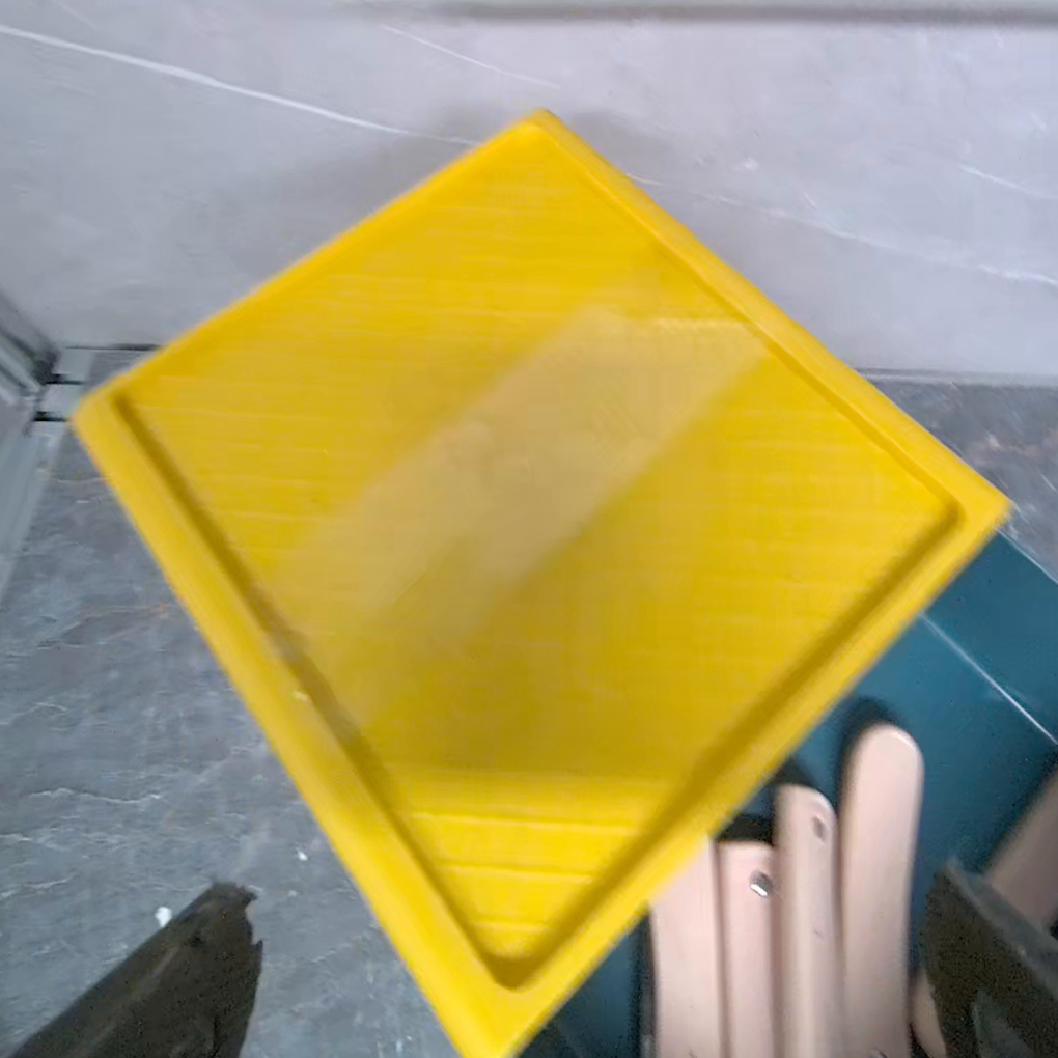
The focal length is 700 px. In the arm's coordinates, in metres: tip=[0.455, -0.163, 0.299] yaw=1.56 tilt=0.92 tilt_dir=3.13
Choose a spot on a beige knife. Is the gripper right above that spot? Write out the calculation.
Beige knife: at (887, 767)
Going straight down, the gripper lands at: (591, 919)
Offset right in the picture ≈ 0.094 m
Offset up in the picture ≈ 0.038 m
Picture right, in the arm's axes = (cos(yaw), sin(yaw)) = (cos(1.56), sin(1.56)) = (0.011, 1.000)
Picture up, in the arm's axes = (-sin(yaw), cos(yaw)) = (-1.000, 0.011)
Move = offset right · picture right + offset up · picture up = 0.094 · (0.011, 1.000) + 0.038 · (-1.000, 0.011) = (-0.037, 0.094) m
New position = tip + move = (0.455, -0.163) + (-0.037, 0.094) = (0.418, -0.069) m
Distance to move = √((-0.037)² + 0.094²) = 0.101 m
Lined up (within 0.02 m)? 0.101 ≥ 0.02, so no
